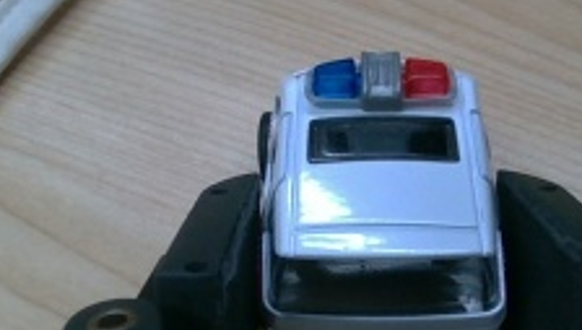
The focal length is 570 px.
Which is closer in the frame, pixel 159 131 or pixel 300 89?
pixel 300 89

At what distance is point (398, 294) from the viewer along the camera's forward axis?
0.08 meters

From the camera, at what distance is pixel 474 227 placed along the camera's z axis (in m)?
0.08

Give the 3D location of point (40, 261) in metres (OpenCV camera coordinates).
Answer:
(-0.051, 0.020, 0.119)

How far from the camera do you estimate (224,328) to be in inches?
2.68

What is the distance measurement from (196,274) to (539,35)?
114mm

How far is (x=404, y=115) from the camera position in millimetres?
87

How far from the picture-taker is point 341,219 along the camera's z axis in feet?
0.26

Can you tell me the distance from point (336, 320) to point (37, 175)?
3.38 inches

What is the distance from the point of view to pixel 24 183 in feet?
0.43

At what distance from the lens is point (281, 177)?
0.276ft

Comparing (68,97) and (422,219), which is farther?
(68,97)

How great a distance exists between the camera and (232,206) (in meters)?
0.09

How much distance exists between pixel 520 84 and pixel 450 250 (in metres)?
0.07

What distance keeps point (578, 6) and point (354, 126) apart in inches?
3.76

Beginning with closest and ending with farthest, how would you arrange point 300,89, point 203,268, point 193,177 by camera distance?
point 203,268 < point 300,89 < point 193,177

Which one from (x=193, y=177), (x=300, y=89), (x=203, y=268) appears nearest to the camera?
(x=203, y=268)

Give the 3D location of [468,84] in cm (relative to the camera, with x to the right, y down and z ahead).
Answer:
(2.9, -1.3, 9.1)

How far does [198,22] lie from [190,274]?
0.330ft

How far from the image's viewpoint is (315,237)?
7.6 centimetres

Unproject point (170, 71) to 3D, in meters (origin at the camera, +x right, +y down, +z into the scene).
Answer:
(-0.030, -0.023, 0.145)

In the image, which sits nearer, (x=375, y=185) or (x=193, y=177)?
(x=375, y=185)

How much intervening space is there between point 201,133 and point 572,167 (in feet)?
0.28
